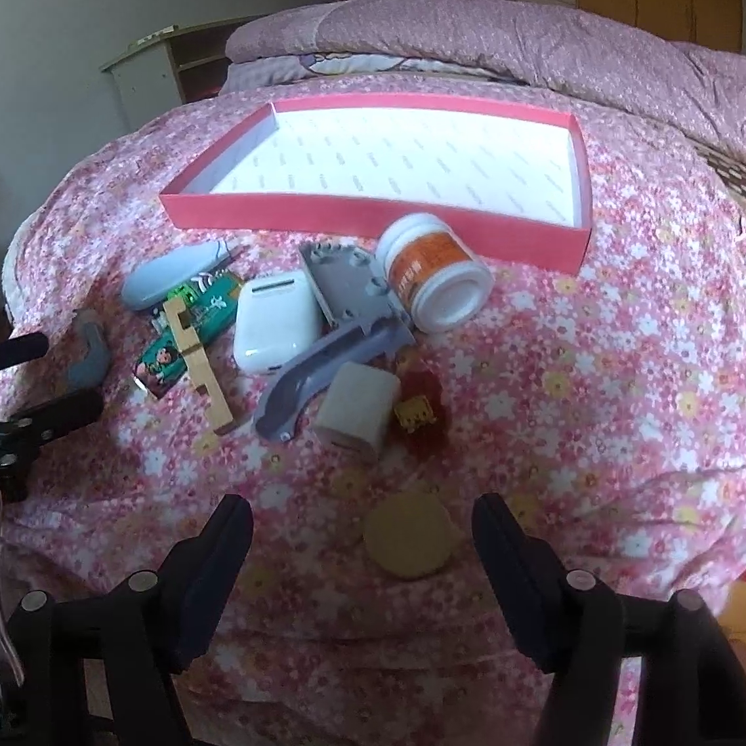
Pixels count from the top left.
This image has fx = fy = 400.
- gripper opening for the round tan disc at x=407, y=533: 1.2 inches
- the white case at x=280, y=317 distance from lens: 7.1 inches
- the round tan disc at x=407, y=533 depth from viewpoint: 5.2 inches
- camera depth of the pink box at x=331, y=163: 10.8 inches
